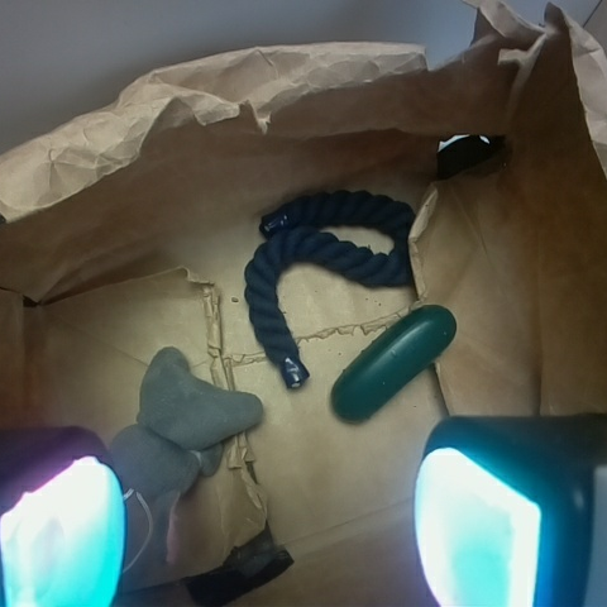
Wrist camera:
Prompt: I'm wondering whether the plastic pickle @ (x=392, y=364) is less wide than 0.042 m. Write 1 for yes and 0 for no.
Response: 1

